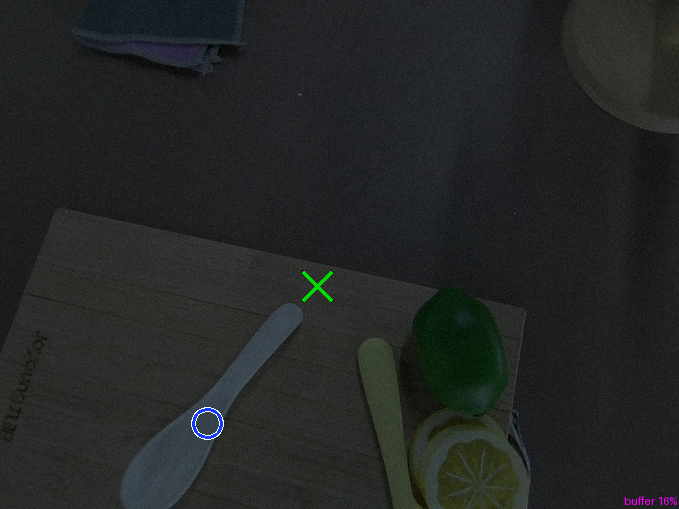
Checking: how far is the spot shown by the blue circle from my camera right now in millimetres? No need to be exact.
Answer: 299 mm.
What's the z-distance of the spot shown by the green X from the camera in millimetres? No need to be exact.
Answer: 325 mm.
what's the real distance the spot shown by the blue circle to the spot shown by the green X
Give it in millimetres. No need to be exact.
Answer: 108 mm.
